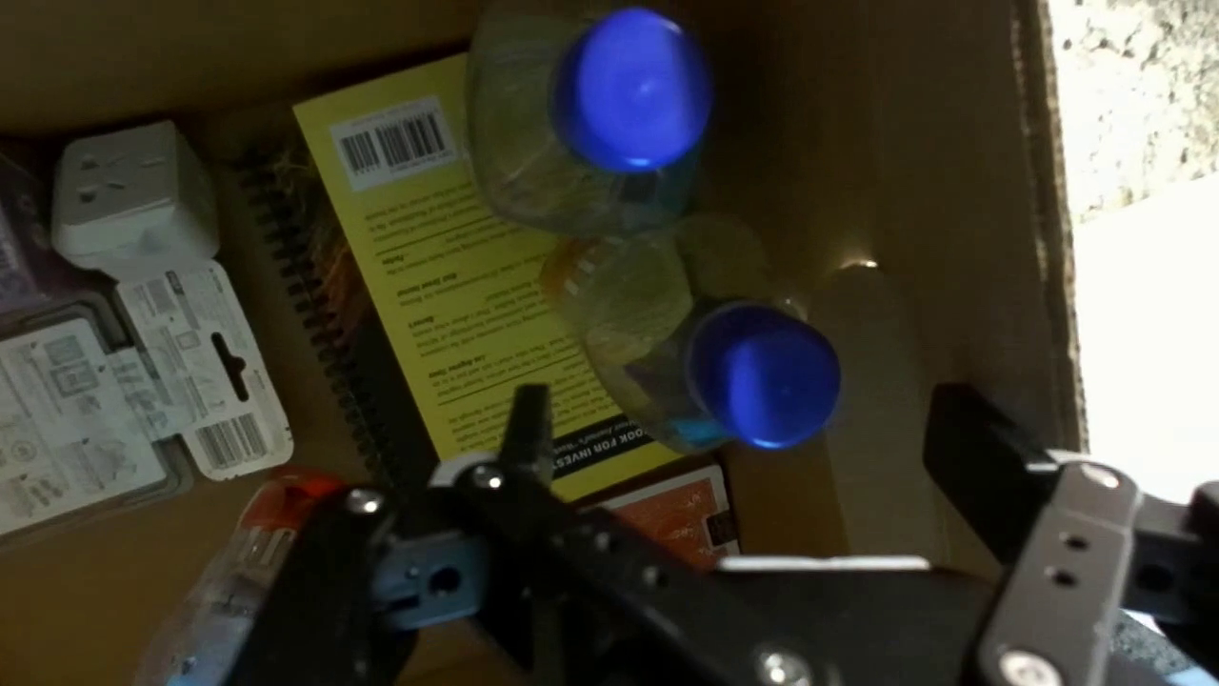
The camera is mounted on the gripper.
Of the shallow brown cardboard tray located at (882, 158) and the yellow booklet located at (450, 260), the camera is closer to the shallow brown cardboard tray.
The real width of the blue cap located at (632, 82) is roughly 3 centimetres.
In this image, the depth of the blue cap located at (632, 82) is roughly 13 centimetres.
